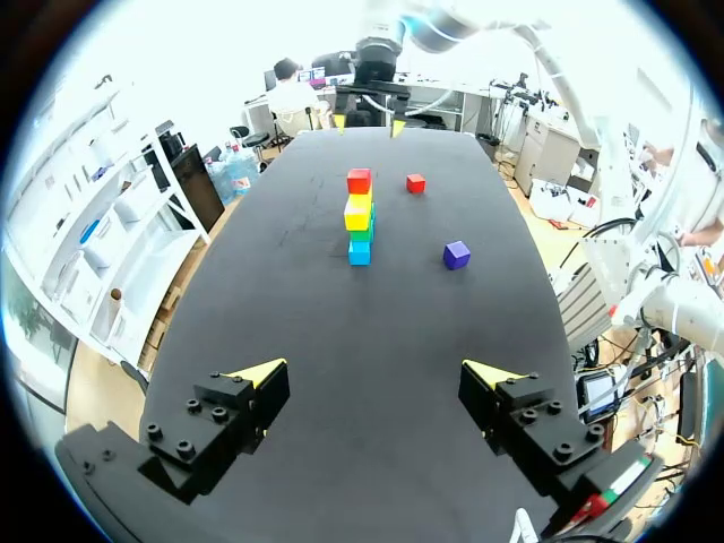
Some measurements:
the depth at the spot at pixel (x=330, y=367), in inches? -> 11.1 in
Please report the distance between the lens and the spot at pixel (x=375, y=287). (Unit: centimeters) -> 35.4 cm
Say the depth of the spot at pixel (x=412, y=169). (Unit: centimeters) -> 56.9 cm
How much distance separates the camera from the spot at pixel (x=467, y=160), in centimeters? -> 61.1 cm
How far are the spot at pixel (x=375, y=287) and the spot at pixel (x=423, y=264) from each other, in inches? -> 3.5 in
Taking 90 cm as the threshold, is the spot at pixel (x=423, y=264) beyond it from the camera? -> Nope
